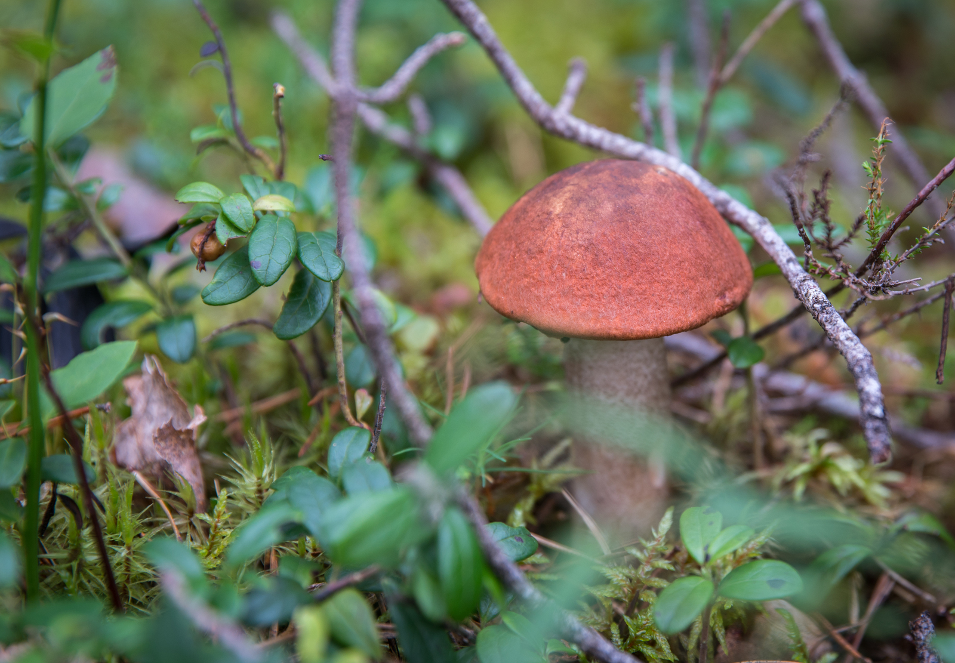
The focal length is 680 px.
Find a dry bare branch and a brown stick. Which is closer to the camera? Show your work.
Dry bare branch: at (410, 69), depth ~ 21.9 cm
Brown stick: at (84, 486), depth ~ 15.2 cm
Comparison: 15.2 < 21.9
Closer to the camera: brown stick
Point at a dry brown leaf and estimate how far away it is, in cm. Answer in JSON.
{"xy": [159, 431], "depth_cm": 19.8}
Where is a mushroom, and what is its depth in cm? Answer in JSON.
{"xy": [615, 297], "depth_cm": 16.7}
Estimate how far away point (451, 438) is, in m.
0.126
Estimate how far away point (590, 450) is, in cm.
22.6
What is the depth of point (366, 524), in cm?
11.9
